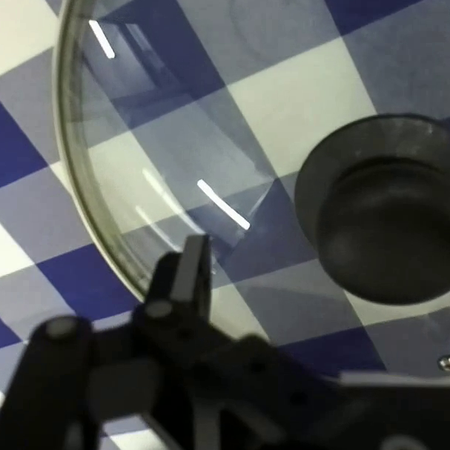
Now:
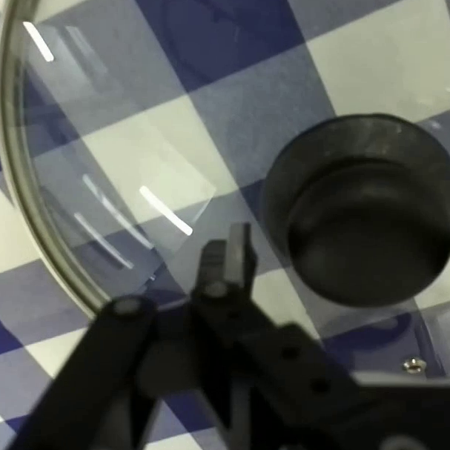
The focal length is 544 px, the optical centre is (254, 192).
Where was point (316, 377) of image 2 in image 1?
on the gripper
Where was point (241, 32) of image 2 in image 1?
out of view
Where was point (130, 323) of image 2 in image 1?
on the gripper
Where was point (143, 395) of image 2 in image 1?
on the gripper
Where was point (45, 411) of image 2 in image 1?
on the gripper
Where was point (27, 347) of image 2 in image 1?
hidden
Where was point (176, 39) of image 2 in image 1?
out of view
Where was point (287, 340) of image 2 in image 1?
on the gripper
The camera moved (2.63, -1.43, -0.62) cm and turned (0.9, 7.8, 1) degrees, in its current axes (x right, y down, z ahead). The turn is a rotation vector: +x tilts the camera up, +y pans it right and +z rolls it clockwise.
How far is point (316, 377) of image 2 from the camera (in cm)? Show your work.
In image 1: it moves with the camera, so can't triangulate
Estimated depth ≈ 9.0 cm
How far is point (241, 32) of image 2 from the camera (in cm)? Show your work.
In image 1: out of view, so can't triangulate
Estimated depth ≈ 18.1 cm
